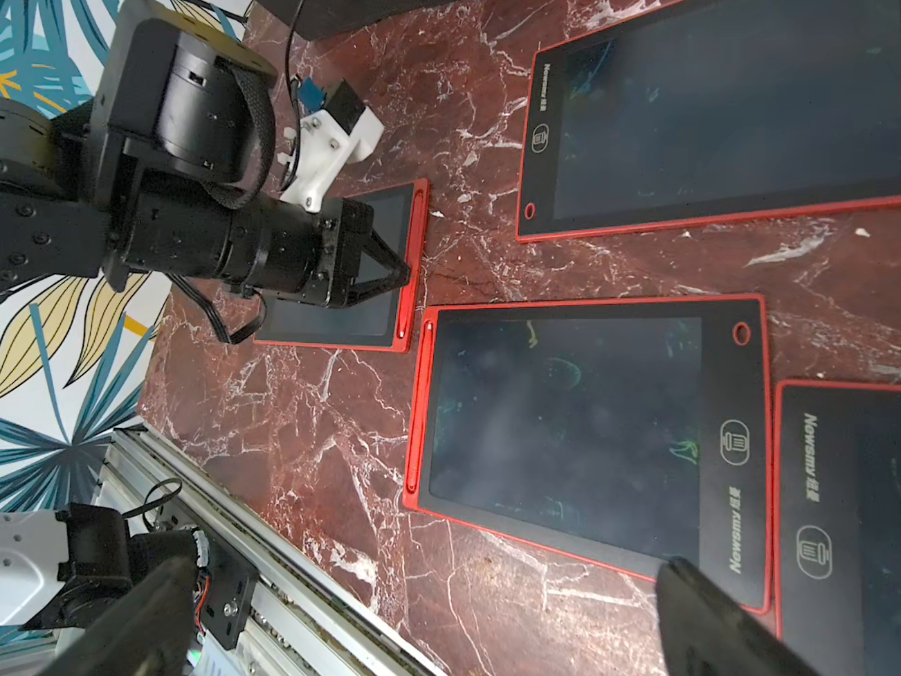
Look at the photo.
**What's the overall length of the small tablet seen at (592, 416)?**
That's around 8.7 inches.

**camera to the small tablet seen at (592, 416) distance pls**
Looks like 11.1 inches.

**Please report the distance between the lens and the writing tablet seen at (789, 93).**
Roughly 9.9 inches from the viewpoint.

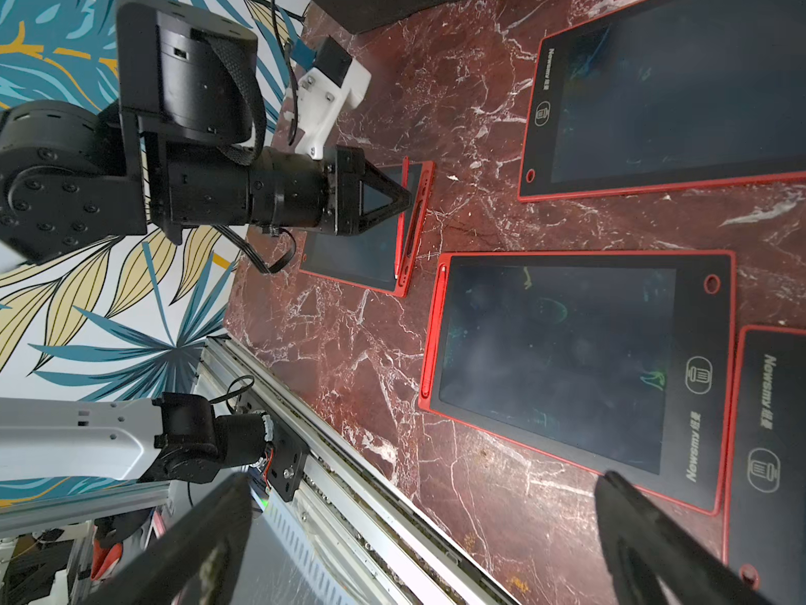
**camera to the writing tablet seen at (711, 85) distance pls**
Looks like 9.0 inches.

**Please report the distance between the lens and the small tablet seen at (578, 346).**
Roughly 10.0 inches from the viewpoint.

